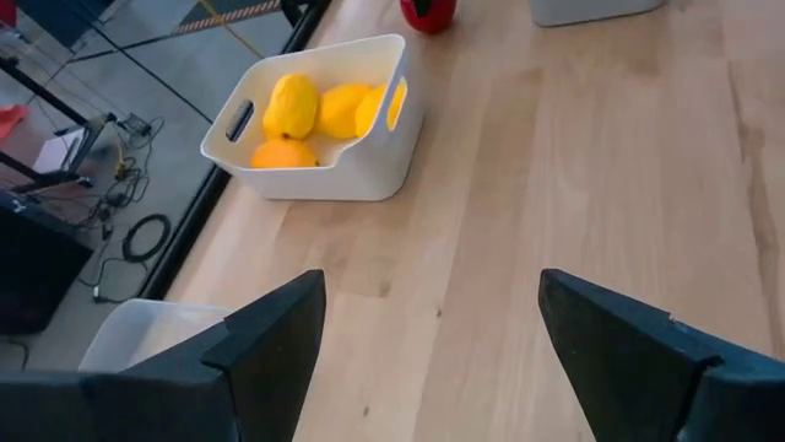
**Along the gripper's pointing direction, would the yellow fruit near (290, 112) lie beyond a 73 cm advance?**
no

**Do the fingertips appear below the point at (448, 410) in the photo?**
no

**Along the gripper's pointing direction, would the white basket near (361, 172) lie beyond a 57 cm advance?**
no

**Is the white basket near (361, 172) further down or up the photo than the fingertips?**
up

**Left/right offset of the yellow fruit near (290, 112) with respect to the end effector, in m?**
left 0.114 m

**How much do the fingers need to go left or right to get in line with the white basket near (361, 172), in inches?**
left 1.6 in

